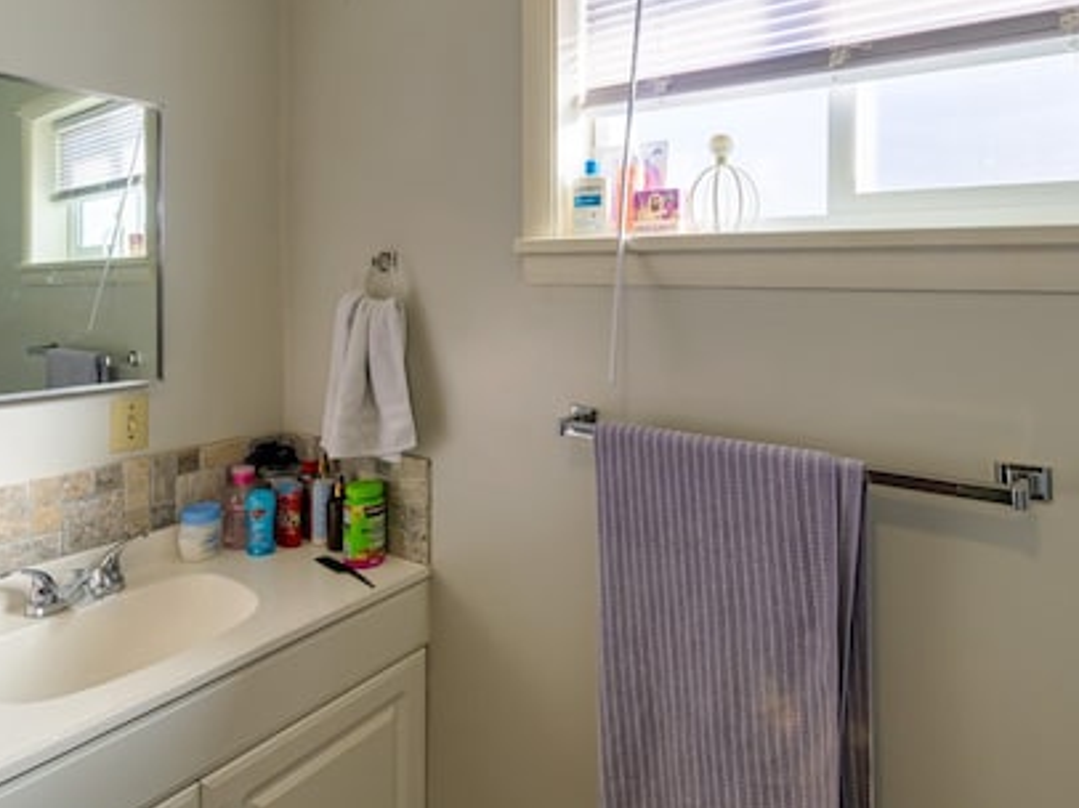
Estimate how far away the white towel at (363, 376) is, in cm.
149.9
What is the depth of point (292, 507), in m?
1.647
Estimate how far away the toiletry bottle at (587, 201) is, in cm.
128.7
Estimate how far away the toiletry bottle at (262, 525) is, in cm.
158.7
